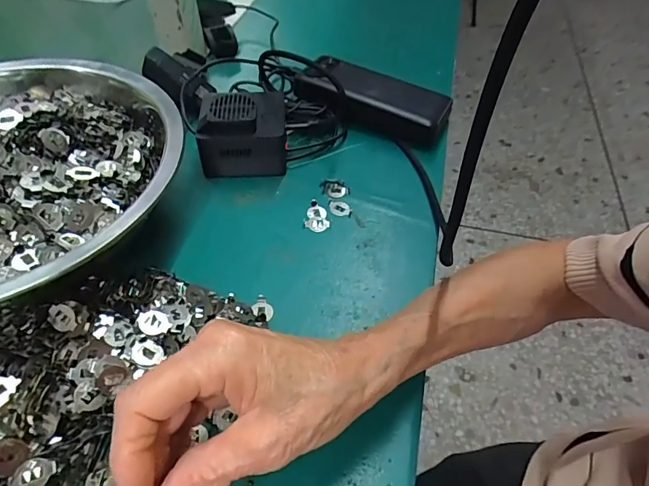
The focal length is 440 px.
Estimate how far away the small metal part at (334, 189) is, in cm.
39.4
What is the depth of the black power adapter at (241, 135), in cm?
40.6
